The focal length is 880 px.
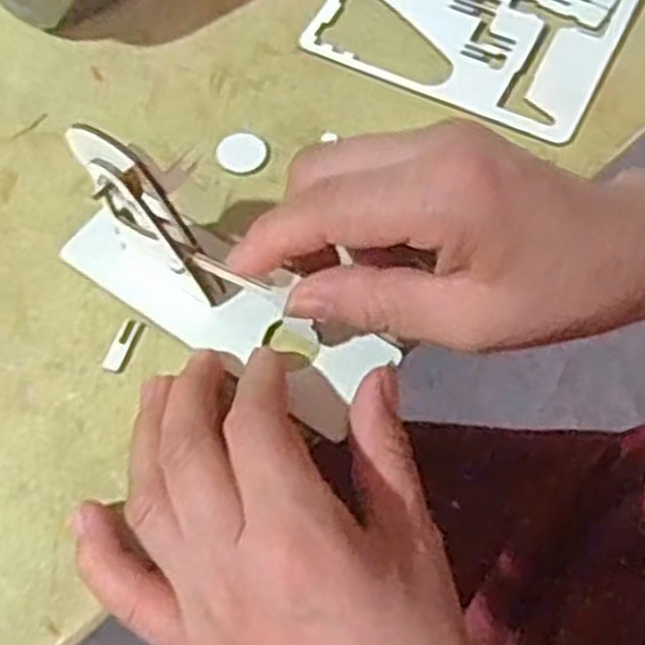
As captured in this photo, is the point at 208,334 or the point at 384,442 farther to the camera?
the point at 208,334

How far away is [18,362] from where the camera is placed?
1.177ft

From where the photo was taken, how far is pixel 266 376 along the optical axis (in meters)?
0.32

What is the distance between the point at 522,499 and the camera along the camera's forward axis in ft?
1.72

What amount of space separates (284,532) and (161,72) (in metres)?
0.25

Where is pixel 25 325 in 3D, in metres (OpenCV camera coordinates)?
(-0.120, 0.001, 0.366)

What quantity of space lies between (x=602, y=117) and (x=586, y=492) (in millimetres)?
227

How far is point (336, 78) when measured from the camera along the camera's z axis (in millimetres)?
422

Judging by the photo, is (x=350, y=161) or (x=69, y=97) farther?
(x=69, y=97)

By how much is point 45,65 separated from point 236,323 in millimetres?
177

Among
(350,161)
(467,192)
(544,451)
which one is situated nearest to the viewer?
(467,192)

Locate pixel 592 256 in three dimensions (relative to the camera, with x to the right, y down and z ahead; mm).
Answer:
(88, -22, 283)

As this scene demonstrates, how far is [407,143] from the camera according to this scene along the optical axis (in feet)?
0.93

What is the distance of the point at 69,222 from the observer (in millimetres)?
389

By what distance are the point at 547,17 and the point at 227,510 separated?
298mm

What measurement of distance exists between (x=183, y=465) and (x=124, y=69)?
8.60 inches

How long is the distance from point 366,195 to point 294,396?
10.3 centimetres

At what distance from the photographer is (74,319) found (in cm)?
36.6

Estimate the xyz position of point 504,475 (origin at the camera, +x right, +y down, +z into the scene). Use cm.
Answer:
(10.8, 8.9, 53.0)

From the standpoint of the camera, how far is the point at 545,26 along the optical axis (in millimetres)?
431

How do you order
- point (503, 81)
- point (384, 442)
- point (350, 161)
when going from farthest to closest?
point (503, 81) > point (384, 442) > point (350, 161)

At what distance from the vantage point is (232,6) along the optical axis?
0.45 meters

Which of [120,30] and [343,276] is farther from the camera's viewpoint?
[120,30]
